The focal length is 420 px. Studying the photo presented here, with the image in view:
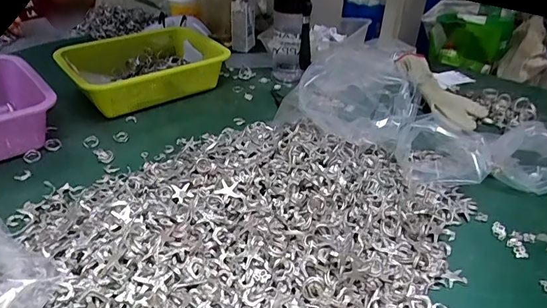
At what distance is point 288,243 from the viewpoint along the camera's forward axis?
42.5cm

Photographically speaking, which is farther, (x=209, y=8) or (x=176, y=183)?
(x=209, y=8)

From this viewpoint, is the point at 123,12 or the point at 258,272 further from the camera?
the point at 123,12

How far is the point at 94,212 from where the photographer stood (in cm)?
45.7

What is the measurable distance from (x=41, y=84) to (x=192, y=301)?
1.348 feet

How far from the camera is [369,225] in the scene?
1.540ft

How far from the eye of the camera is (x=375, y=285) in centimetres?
40.6

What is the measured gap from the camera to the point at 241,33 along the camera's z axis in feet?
3.044

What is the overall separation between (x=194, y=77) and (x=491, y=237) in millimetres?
526

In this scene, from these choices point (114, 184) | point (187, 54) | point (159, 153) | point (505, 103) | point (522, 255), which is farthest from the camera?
point (187, 54)

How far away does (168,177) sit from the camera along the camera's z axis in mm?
511

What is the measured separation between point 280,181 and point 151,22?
742 mm

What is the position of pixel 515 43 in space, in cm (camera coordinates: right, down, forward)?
(92.6, -42.4, 159.9)

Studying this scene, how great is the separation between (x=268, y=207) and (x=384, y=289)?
146 millimetres

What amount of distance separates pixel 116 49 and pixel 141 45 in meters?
0.053

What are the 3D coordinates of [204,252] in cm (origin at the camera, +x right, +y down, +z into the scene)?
(-6.8, 9.8, 41.4)

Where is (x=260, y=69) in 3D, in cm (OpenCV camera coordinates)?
(-2.7, -17.2, 85.0)

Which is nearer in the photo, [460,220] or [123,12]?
[460,220]

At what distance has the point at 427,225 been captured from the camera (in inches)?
19.22

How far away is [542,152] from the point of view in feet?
1.959

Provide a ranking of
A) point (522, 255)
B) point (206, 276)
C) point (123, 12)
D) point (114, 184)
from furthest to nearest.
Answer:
point (123, 12), point (114, 184), point (522, 255), point (206, 276)

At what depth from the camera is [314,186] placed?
47.9 cm
